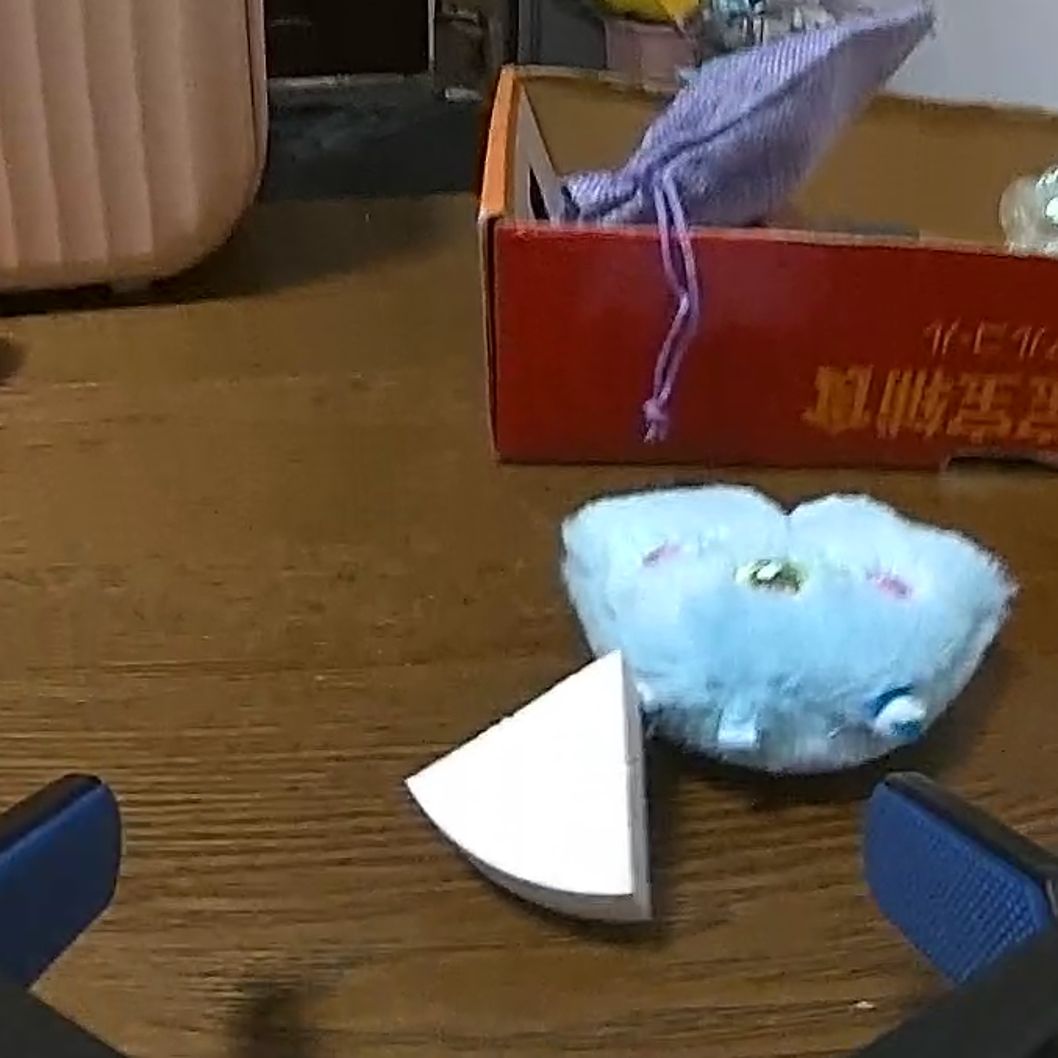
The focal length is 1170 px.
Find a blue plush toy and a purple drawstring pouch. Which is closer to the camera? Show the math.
Blue plush toy: pixel (774, 618), depth: about 20.5 cm
Purple drawstring pouch: pixel (735, 136), depth: about 30.9 cm
Depths: 20.5 < 30.9
Closer to the camera: blue plush toy
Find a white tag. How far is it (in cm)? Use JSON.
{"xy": [558, 816], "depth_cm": 18.6}
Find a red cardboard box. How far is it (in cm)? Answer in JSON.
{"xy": [957, 378], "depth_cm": 30.7}
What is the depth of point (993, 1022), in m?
0.070
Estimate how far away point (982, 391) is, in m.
0.309
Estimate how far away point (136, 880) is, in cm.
19.9
